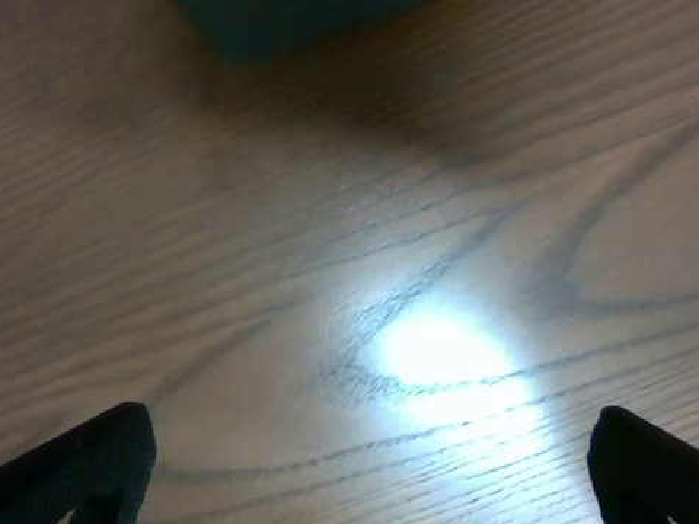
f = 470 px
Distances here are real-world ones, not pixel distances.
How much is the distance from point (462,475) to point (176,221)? Around 0.171 metres
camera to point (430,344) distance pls Around 0.203 metres
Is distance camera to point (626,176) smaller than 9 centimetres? No
